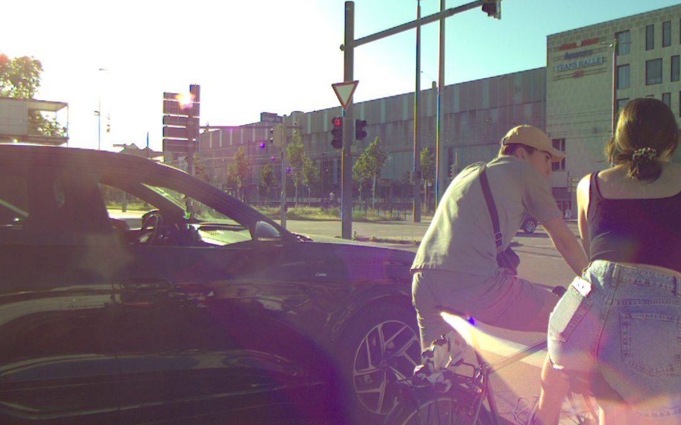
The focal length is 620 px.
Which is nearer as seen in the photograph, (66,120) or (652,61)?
(66,120)

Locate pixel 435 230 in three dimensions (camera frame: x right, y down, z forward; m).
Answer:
(0.39, 0.07, 2.59)

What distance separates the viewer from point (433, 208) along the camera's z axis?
267 centimetres

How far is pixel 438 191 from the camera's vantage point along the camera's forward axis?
266 cm

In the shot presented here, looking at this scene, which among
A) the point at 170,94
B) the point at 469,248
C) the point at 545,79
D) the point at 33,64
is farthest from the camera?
the point at 545,79

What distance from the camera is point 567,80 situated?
7209cm

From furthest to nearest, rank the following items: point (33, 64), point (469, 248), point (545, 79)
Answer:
point (545, 79), point (33, 64), point (469, 248)

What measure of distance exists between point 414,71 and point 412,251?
3934 cm

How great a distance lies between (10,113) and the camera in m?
44.0

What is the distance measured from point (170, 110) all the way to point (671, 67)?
175ft

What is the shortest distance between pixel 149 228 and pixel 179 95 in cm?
2953

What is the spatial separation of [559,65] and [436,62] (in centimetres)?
5878

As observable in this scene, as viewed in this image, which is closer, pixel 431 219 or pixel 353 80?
pixel 431 219

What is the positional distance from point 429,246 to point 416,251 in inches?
2.4

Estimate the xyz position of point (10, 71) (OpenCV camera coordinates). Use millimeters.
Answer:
(-33548, -13824, 61455)

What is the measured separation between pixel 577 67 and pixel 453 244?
75025 millimetres

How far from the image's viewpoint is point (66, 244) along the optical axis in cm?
295

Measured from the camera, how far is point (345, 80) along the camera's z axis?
16.1 m

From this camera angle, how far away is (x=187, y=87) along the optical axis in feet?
107

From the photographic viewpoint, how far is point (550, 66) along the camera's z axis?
73688 millimetres

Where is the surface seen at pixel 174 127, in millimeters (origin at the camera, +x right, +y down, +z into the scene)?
(-8823, -4341, 32479)

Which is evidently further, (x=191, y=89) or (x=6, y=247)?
(x=191, y=89)

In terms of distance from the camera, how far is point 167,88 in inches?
1264
